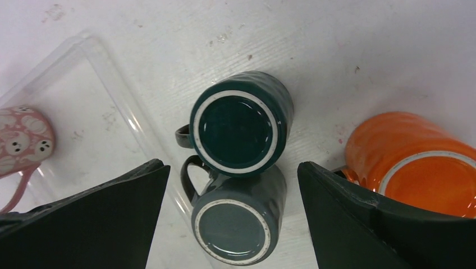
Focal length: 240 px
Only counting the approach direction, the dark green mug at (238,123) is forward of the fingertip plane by 4.7 cm.
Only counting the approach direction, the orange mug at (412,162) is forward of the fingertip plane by 1.0 cm.
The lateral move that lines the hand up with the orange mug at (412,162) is 12.6 cm right.
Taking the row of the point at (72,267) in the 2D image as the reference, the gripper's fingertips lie above it.
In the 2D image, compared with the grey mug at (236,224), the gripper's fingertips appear higher.
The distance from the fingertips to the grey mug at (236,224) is 9.2 cm.
